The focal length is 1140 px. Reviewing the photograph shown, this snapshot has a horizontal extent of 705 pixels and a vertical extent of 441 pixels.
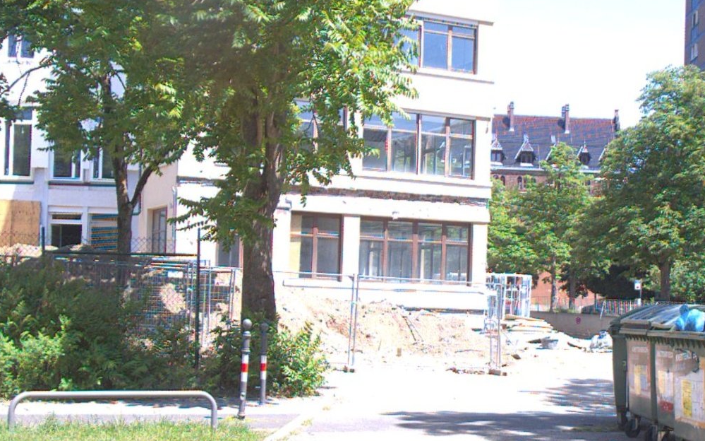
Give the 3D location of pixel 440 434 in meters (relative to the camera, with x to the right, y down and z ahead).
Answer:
(1.03, 2.38, 13.12)

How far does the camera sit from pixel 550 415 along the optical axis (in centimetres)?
1652

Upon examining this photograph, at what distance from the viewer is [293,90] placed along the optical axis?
47.3 feet

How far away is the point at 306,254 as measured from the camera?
164 ft

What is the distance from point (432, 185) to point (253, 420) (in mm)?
33421

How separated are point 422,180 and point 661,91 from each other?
1616cm

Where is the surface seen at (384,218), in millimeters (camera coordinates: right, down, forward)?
(1319, -99, 46077)

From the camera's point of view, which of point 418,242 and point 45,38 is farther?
point 418,242

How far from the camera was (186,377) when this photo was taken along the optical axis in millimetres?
15360

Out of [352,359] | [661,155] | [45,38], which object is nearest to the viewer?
[45,38]

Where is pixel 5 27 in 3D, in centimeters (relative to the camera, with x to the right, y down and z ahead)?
(-475, -251, 1611)

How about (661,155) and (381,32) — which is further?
(661,155)

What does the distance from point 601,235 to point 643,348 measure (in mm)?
44811

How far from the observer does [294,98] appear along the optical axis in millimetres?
13830

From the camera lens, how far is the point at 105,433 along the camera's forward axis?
11.2 metres

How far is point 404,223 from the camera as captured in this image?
47.1m

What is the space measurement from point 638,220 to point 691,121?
5234 mm

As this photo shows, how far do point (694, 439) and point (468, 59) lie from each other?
40777mm

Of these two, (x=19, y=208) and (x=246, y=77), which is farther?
(x=19, y=208)

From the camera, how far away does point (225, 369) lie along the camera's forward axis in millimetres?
16042

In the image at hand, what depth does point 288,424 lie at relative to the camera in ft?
44.5

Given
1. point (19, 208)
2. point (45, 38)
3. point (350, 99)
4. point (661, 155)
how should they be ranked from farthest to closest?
point (661, 155) > point (19, 208) > point (45, 38) > point (350, 99)

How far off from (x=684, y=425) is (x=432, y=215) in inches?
1445
